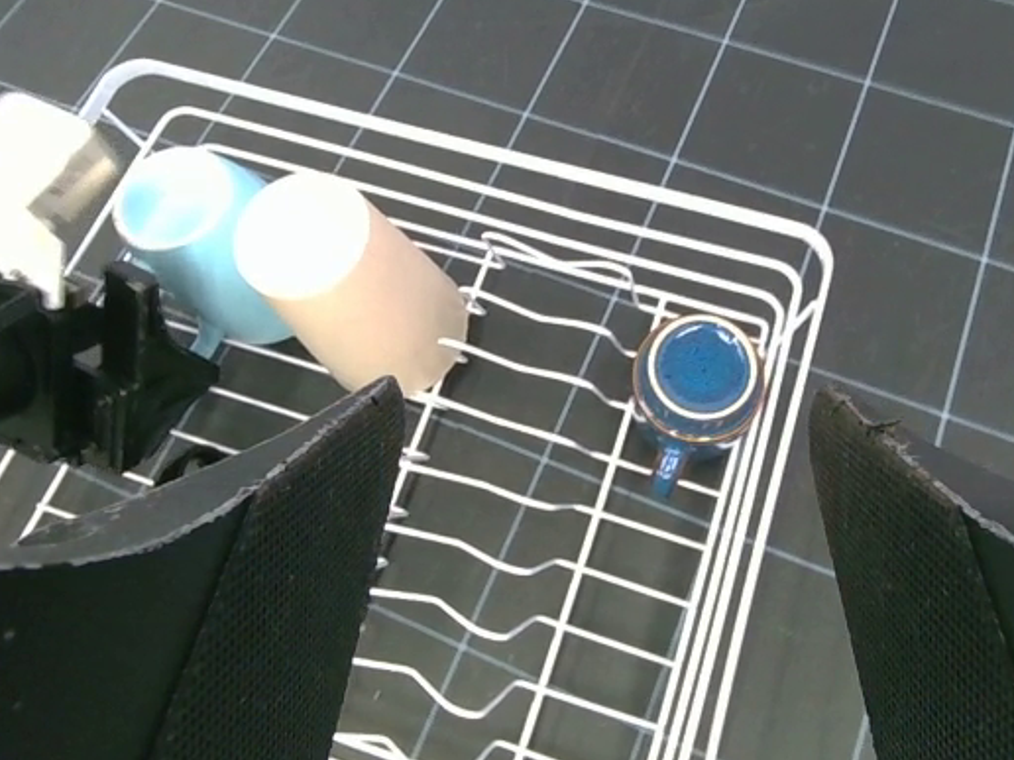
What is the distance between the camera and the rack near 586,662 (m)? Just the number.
0.403
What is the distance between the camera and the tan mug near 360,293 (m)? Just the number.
0.336
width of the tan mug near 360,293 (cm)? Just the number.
6.8
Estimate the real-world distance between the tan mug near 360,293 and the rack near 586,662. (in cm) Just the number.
22.6
